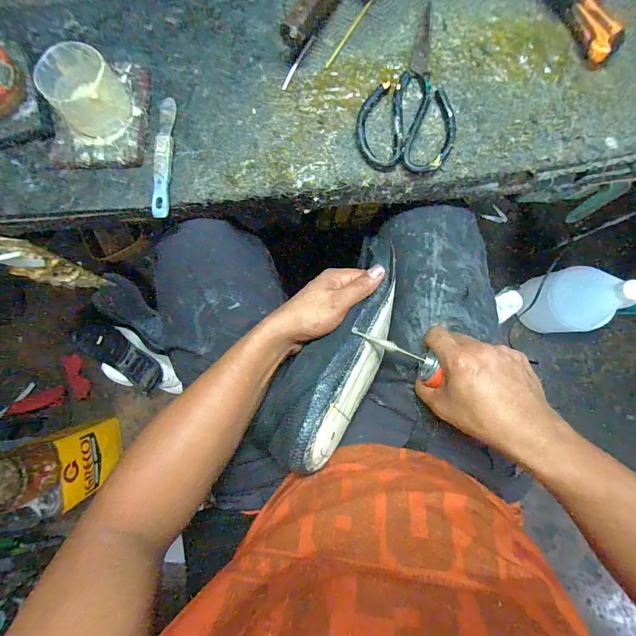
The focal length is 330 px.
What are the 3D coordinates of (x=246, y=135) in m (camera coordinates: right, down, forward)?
(-0.078, -0.202, 0.368)

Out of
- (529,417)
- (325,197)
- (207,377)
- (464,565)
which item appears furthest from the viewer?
(325,197)

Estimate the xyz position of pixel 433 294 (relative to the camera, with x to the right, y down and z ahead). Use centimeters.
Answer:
(13.7, -2.7, 39.2)

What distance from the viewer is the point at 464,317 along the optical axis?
0.387m

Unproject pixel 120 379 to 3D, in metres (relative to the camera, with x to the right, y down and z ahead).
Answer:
(-0.537, 0.170, 0.907)

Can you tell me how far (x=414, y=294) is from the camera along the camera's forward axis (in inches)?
15.78

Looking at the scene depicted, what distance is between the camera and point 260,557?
259 mm

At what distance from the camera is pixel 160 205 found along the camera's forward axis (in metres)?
0.359

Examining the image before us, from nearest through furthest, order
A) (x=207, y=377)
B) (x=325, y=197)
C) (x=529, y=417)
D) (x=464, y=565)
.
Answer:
(x=464, y=565), (x=529, y=417), (x=207, y=377), (x=325, y=197)

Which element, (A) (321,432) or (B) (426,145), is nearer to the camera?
(A) (321,432)

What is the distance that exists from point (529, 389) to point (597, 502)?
94 mm

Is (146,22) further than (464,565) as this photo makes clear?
Yes

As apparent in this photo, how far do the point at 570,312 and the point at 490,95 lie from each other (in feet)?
2.096

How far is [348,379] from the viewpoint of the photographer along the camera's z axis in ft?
1.135

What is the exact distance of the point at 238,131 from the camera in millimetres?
369

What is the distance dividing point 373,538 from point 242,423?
163 mm

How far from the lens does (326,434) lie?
327 millimetres

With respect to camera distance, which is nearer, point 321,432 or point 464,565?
point 464,565

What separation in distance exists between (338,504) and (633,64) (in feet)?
1.821

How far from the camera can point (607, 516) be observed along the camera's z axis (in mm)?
261

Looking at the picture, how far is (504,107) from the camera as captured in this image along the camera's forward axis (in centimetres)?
35.6

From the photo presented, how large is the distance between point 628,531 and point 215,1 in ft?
2.153

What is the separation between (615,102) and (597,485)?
39.3 centimetres
